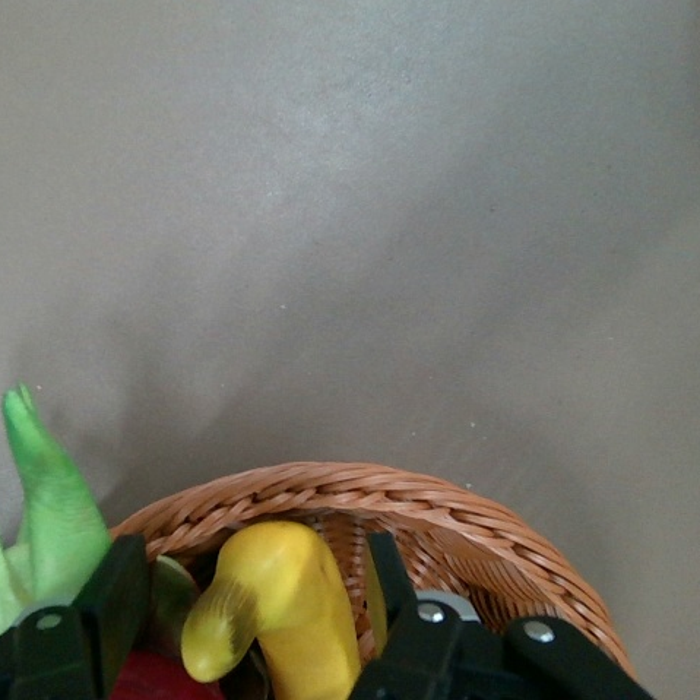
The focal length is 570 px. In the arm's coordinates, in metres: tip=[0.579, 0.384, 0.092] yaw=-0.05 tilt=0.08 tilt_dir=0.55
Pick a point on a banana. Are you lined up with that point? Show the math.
Banana: at (278, 591)
Where the gripper would land: (255, 542)
Offset right in the picture ≈ 0.007 m
Offset up in the picture ≈ -0.014 m
Picture right, in the arm's axes = (cos(yaw), sin(yaw)) = (cos(-0.05), sin(-0.05)) = (0.999, -0.050)
Picture up, in the arm's axes = (-sin(yaw), cos(yaw)) = (0.050, 0.999)
Move = offset right × picture right + offset up × picture up = 0.007 × (0.999, -0.050) + (-0.014) × (0.050, 0.999) = (0.006, -0.014) m
Target = tip + move = (0.579, 0.384) + (0.006, -0.014) = (0.585, 0.370) m
Distance to move = √(0.006² + (-0.014)²) = 0.015 m
Lined up (within 0.02 m)? 0.015 < 0.02, so yes
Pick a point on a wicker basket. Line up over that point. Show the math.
Wicker basket: at (462, 545)
Where the gripper would land: (255, 542)
Offset right in the picture ≈ 0.079 m
Offset up in the picture ≈ -0.019 m
Picture right, in the arm's axes = (cos(yaw), sin(yaw)) = (cos(-0.05), sin(-0.05)) = (0.999, -0.050)
Picture up, in the arm's axes = (-sin(yaw), cos(yaw)) = (0.050, 0.999)
Move = offset right × picture right + offset up × picture up = 0.079 × (0.999, -0.050) + (-0.019) × (0.050, 0.999) = (0.078, -0.023) m
Target = tip + move = (0.579, 0.384) + (0.078, -0.023) = (0.657, 0.361) m
Distance to move = √(0.078² + (-0.023)²) = 0.081 m
Lined up already (within 0.02 m)? 0.081 ≥ 0.02, so no
